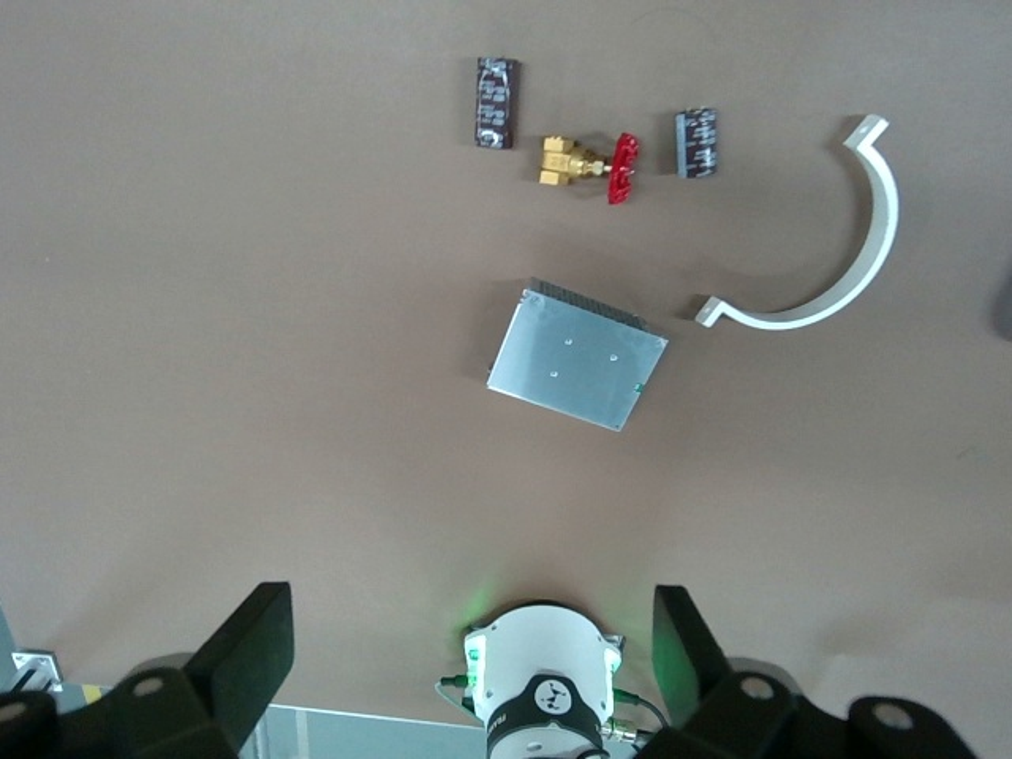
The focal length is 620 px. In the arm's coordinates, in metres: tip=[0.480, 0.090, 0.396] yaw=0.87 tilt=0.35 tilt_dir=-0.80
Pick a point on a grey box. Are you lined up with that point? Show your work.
Grey box: pixel (577, 356)
Spot straight below the gripper: (513, 259)
Gap right in the image ≈ 0.055 m
Gap up in the image ≈ -0.076 m
Image right, in the arm's axes = (cos(yaw), sin(yaw)) = (cos(0.87), sin(0.87)) = (0.645, 0.764)
Image up, in the arm's axes = (-sin(yaw), cos(yaw)) = (-0.764, 0.645)
Move = gap right * image right + gap up * image up = 0.055 * (0.645, 0.764) + (-0.076) * (-0.764, 0.645) = (0.094, -0.007) m
Goal = tip + move = (0.480, 0.090) + (0.094, -0.007) = (0.574, 0.083) m
Length of the move = sqrt(0.094^2 + (-0.007)^2) = 0.094 m
Lined up (within 0.02 m)? 0.094 >= 0.02, so no
